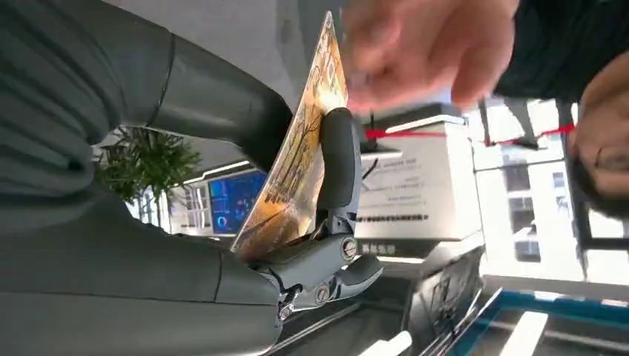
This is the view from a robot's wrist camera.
hey which is further back, the spot at pixel 550,81 or the spot at pixel 416,186

I think the spot at pixel 416,186.

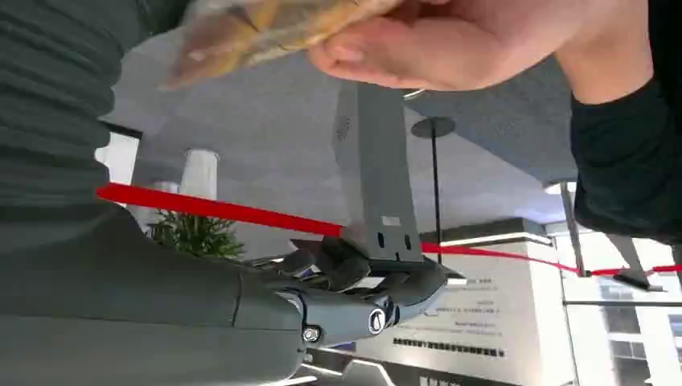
hey which is further back, the spot at pixel 194,149 or the spot at pixel 374,133

I think the spot at pixel 194,149.

